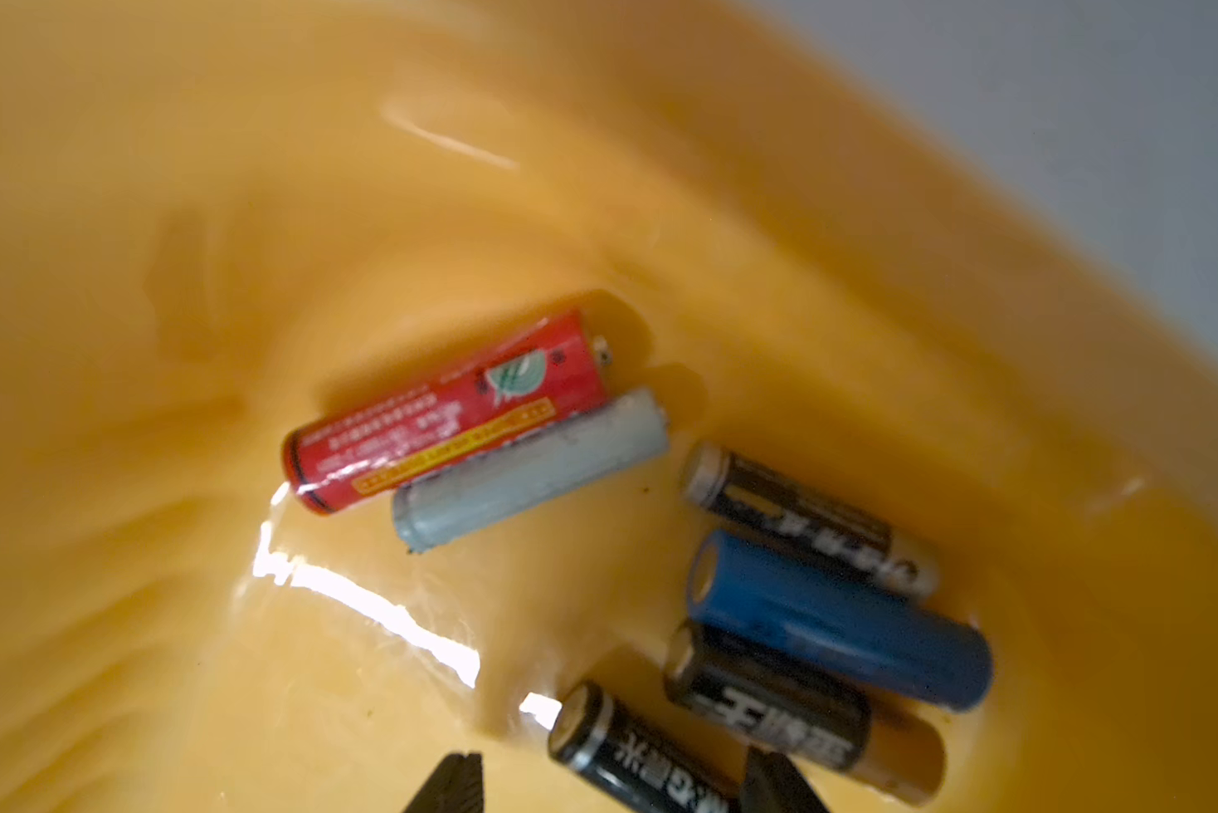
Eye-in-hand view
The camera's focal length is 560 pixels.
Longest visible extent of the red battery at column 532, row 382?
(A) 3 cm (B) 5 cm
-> (B)
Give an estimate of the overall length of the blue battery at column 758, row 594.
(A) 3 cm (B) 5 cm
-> (B)
